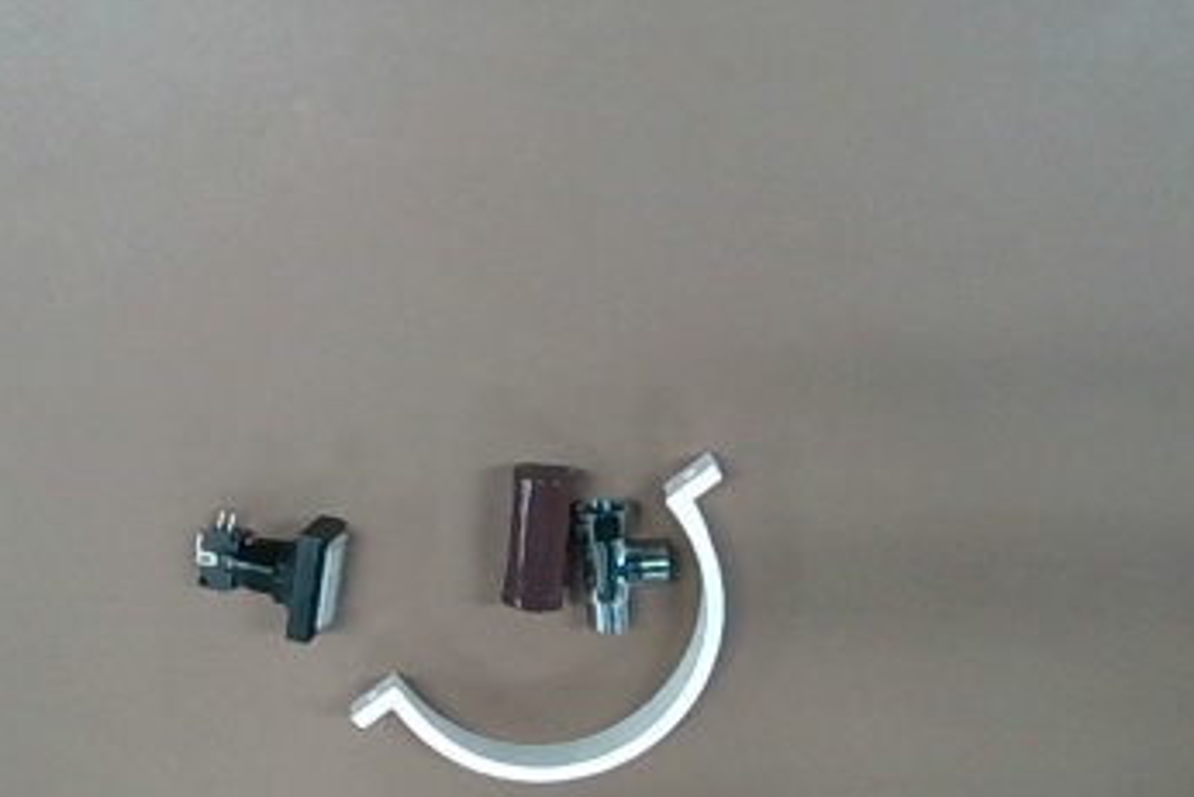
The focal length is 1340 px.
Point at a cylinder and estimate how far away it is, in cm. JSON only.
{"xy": [543, 491], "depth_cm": 57.2}
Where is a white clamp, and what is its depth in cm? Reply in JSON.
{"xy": [512, 760], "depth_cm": 60.9}
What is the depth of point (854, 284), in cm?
57.4
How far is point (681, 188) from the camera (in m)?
0.569
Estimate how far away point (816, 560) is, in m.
0.599
